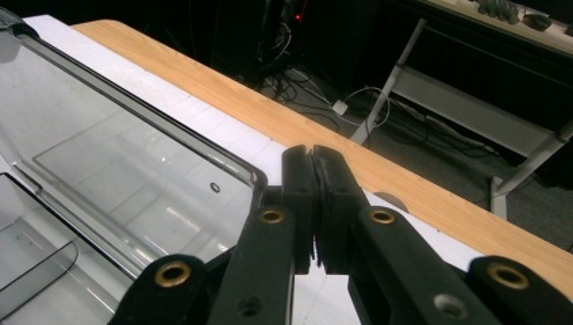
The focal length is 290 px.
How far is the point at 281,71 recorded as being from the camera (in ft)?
6.23

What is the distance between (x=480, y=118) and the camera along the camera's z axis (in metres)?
1.36

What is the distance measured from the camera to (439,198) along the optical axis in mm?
357

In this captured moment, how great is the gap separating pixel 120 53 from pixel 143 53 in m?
0.03

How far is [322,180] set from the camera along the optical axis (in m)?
0.09

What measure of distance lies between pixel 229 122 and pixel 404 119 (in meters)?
1.68

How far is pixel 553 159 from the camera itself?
1516 mm

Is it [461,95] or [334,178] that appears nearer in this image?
[334,178]

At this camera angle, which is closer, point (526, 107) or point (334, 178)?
point (334, 178)

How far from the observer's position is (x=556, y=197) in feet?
5.13

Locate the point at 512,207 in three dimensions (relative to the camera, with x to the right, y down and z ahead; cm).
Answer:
(111.3, 21.8, 142.1)

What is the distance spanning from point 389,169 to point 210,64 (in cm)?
133.2

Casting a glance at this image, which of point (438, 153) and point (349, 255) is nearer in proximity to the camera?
point (349, 255)

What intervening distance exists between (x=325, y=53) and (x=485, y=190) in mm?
1129

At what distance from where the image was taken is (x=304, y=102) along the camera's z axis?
5.649 ft

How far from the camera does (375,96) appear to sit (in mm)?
1609

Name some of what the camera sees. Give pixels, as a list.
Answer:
- lid (127, 168)

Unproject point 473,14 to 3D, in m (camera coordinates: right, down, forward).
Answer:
(0.528, -0.417, 0.814)
